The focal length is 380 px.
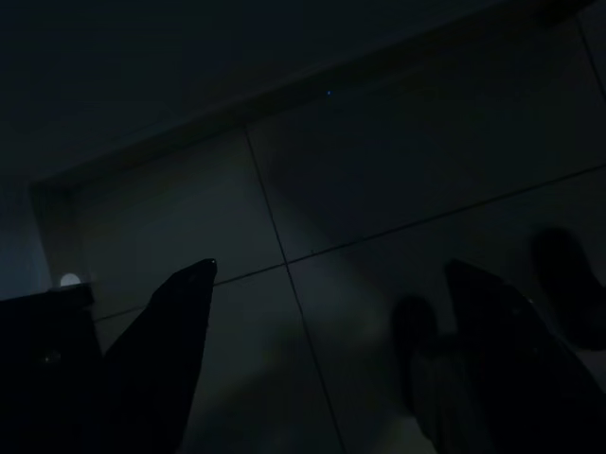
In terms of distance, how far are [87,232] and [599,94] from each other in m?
0.908

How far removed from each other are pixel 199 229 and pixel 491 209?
19.54 inches

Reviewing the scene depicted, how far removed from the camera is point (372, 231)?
632mm

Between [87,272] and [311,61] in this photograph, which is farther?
[87,272]

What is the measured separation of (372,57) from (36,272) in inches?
25.37

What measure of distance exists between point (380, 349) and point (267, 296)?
8.25 inches

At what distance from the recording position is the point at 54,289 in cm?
64.2

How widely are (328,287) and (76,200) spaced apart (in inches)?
20.16

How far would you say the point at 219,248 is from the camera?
0.678 m

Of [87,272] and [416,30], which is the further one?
[87,272]

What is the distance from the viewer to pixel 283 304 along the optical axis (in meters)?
0.657

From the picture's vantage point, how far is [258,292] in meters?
0.664

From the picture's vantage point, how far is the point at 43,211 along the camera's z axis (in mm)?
657

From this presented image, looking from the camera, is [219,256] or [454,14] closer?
[454,14]

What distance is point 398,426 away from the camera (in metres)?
0.626

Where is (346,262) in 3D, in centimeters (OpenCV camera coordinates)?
(7.4, 5.6, 63.9)

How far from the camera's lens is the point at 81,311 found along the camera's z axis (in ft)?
2.280

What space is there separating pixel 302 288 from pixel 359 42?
1.281 feet

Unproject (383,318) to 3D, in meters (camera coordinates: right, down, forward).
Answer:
(0.136, 0.148, 0.630)

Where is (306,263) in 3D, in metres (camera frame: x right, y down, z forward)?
(0.008, 0.059, 0.651)

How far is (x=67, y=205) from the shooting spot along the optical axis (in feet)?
2.345
